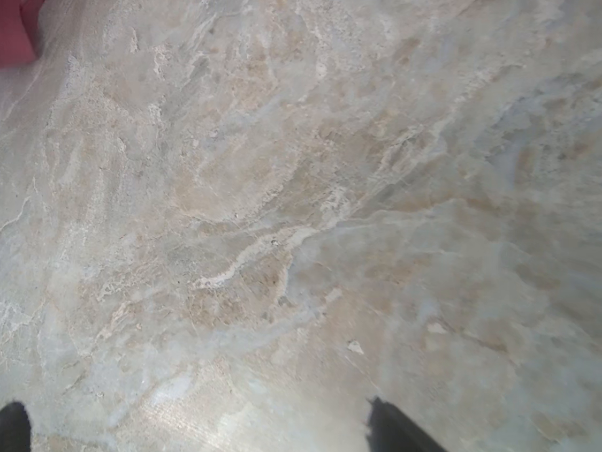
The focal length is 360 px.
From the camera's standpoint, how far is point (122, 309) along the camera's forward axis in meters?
0.261

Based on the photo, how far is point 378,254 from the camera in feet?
0.766

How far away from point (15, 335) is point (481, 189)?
1.228 ft

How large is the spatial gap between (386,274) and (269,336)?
7.9 centimetres

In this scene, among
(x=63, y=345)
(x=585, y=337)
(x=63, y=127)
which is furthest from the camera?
(x=63, y=127)

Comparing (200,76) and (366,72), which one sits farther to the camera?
(200,76)

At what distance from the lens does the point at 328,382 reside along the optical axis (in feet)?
0.747

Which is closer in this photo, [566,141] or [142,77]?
[566,141]

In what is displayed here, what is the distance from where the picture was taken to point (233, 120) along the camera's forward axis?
0.872 ft

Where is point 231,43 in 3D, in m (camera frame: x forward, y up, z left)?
(0.276, 0.134, 0.056)

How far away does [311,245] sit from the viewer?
241 mm

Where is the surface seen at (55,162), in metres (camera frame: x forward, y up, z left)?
(0.298, 0.057, 0.234)

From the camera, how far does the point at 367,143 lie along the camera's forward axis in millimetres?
244

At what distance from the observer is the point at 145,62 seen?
11.48 inches

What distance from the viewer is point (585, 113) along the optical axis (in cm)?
22.6

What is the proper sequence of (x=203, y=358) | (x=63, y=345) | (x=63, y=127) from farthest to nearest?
(x=63, y=127) > (x=63, y=345) > (x=203, y=358)

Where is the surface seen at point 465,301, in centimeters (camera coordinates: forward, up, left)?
(22.2, -3.7, -8.2)

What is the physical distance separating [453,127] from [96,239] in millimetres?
267

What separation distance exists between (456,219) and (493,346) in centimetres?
6.2

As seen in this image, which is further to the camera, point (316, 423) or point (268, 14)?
point (268, 14)

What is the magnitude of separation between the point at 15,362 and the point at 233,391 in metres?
0.214

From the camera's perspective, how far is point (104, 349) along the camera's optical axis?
259mm

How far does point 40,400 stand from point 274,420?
0.674ft
